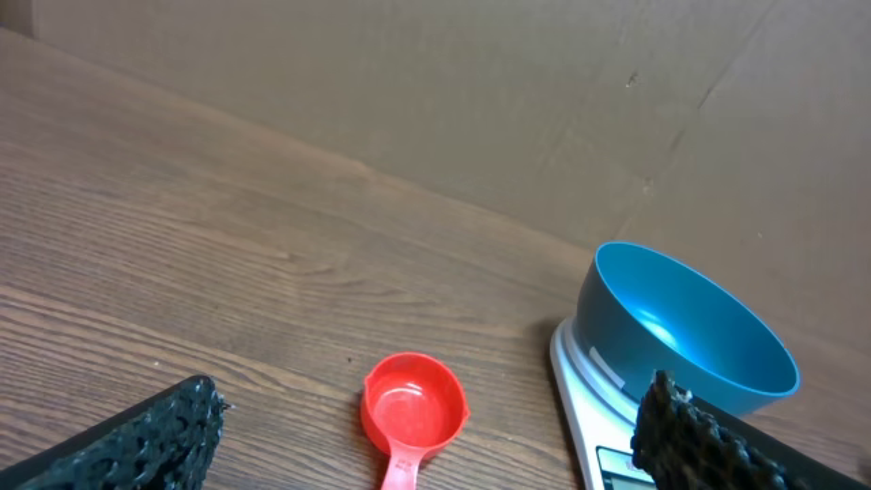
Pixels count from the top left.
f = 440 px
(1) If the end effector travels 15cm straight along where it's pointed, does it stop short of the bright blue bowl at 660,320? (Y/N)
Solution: Y
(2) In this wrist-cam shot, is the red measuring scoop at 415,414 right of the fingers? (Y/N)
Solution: N
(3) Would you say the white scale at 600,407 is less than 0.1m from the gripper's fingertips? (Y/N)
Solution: N
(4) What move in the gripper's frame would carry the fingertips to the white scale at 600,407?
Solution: right: 0.125m, down: 0.186m and forward: 0.176m
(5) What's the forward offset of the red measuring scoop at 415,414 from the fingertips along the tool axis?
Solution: 0.130m
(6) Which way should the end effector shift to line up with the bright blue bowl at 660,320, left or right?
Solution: right
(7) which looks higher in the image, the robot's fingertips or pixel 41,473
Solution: the robot's fingertips
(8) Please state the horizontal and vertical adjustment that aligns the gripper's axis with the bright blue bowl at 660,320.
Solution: right: 0.216m and down: 0.180m
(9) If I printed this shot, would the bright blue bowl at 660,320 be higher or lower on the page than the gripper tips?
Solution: higher
